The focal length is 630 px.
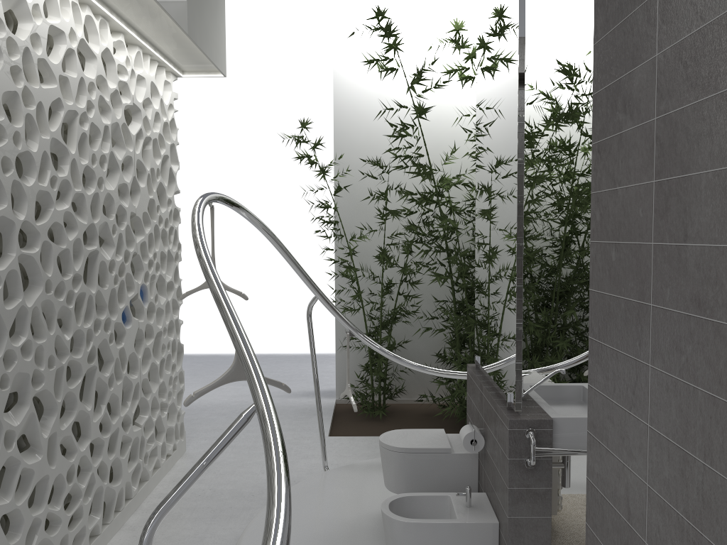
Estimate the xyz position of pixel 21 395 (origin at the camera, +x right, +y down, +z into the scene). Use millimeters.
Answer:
(-1568, 565, 2888)

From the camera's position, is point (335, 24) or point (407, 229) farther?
point (335, 24)

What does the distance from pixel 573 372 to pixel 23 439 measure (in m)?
5.03

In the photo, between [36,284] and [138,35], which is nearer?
[36,284]

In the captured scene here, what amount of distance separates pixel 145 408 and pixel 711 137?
4126 millimetres

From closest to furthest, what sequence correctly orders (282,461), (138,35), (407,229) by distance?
(282,461) < (138,35) < (407,229)

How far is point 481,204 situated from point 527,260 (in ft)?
7.78

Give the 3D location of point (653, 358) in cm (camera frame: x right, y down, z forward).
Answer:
(63, 18, 136)

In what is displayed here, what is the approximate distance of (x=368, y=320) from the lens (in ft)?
22.7

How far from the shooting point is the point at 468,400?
155 inches

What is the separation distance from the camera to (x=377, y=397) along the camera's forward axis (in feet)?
22.9

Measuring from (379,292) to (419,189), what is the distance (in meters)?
1.20

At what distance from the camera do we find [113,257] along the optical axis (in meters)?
3.84

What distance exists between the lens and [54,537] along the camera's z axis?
3.11 metres

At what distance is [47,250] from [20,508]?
1.20 m

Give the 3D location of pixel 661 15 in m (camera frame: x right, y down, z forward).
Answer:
(0.62, -0.54, 1.32)

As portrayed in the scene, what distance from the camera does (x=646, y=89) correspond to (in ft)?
4.56

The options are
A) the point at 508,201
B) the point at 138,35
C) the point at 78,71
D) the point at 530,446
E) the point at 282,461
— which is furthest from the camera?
the point at 138,35

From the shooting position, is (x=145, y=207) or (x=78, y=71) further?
(x=145, y=207)

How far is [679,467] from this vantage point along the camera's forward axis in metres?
1.25

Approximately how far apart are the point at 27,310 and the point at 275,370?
5759 millimetres

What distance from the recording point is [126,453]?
404 centimetres

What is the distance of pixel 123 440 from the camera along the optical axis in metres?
4.08
